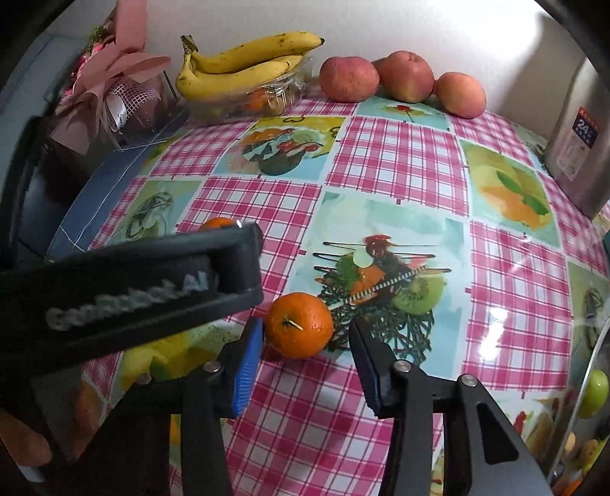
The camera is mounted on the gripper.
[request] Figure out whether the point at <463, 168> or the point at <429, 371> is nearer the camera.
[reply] the point at <429, 371>
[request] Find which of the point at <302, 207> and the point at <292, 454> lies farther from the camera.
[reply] the point at <302, 207>
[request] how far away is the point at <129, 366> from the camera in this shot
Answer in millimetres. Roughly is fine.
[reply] 142 mm
